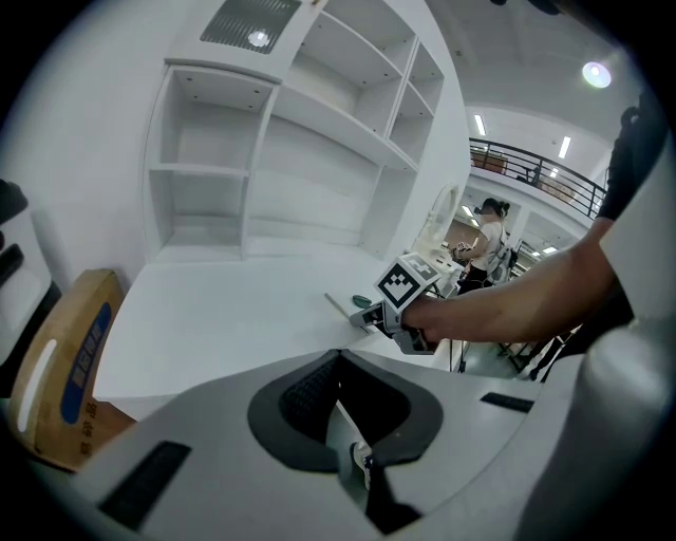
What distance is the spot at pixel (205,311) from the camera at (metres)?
0.255 metres

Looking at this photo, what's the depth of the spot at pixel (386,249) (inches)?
34.3 inches

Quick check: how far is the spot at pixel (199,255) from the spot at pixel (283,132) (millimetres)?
553 millimetres

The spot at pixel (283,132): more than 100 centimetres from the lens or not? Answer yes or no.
No

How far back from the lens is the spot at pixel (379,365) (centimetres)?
8.2 centimetres

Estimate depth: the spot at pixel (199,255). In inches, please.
15.5 inches

